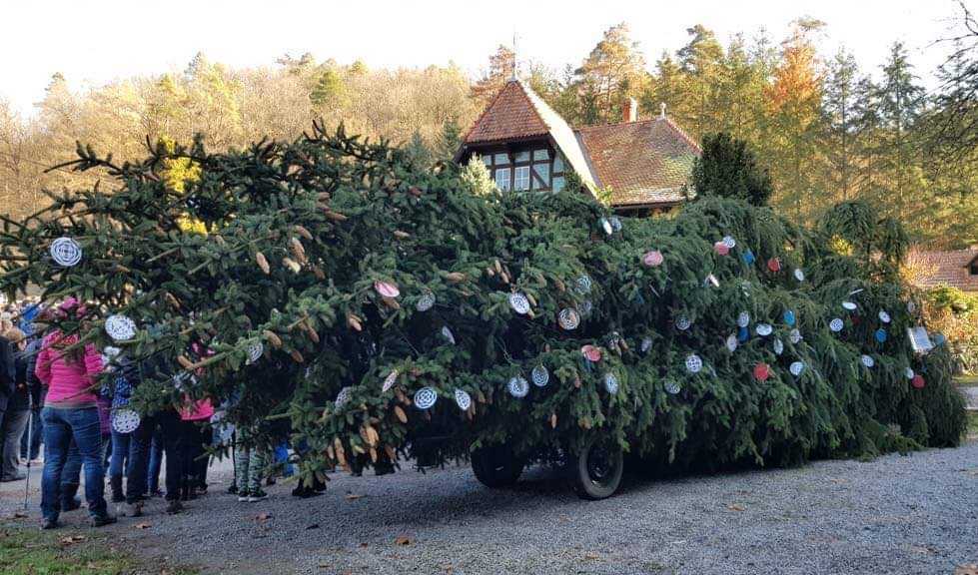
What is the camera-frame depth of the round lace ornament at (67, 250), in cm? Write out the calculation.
Edge pixels: (48, 251), (82, 251)
True size across the view ≈ 19.6 cm
Apparent size = 82 − 48 = 34 px
Focal length ≈ 850 px
Distance from the camera = focal length × true size / apparent size = 850 × 19.6 / 34 = 490.0 cm
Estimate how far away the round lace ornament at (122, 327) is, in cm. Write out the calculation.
Edge pixels: (104, 327), (136, 327)
True size across the view ≈ 18.4 cm
Apparent size = 136 − 104 = 32 px
Distance from the camera = focal length × true size / apparent size = 850 × 18.4 / 32 = 488.7 cm
